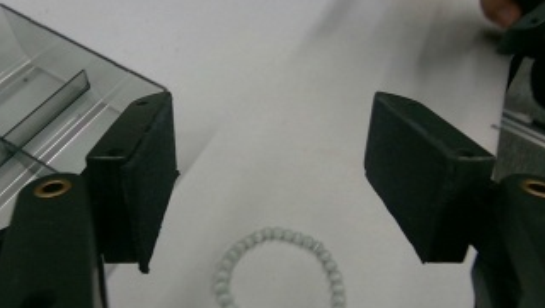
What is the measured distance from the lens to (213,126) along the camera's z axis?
0.783 ft

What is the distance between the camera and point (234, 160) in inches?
8.97

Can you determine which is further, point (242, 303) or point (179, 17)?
point (179, 17)

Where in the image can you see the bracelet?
[225,273]

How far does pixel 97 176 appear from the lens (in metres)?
0.07

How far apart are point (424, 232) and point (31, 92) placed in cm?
24.1

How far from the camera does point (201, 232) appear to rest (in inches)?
7.89

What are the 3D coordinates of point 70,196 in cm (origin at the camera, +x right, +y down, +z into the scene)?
(-3.9, 0.8, 6.9)

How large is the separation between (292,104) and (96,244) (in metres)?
0.21

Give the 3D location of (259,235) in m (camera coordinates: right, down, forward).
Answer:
(-0.007, 0.044, 0.204)

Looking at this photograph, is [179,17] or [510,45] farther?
[179,17]

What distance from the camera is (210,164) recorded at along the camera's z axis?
224mm

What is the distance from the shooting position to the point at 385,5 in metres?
0.34

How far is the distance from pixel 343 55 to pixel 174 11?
0.466 feet

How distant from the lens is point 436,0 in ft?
1.19

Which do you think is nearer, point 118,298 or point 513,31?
point 118,298

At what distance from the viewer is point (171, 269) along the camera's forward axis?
0.613ft

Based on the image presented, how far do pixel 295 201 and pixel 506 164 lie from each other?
1190 mm
